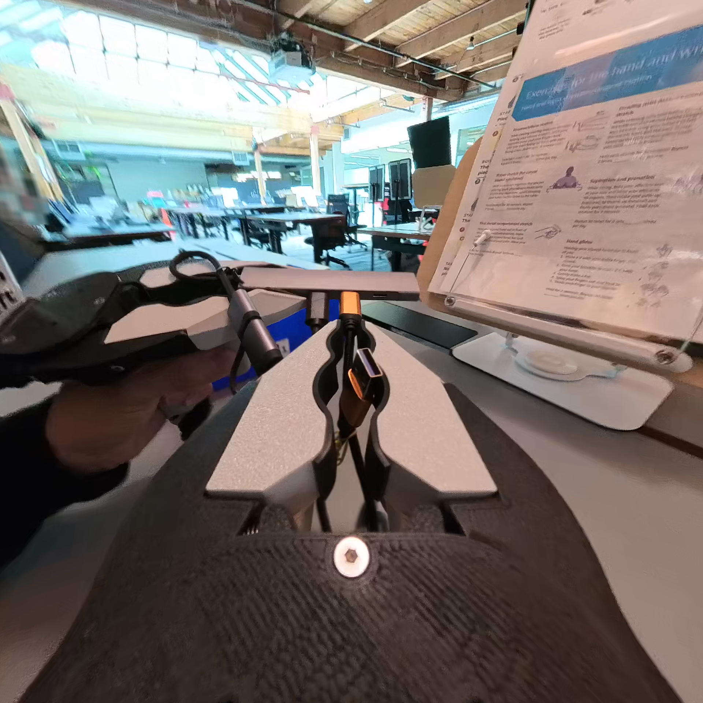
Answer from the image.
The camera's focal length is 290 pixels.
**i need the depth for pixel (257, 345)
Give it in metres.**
I'd say 0.131m.

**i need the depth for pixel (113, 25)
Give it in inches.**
The depth is 155.2in.

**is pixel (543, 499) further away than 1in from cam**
yes

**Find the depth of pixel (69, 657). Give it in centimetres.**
It's about 4.2cm away.

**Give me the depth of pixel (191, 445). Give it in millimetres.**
The depth is 73mm.

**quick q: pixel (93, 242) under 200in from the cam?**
yes

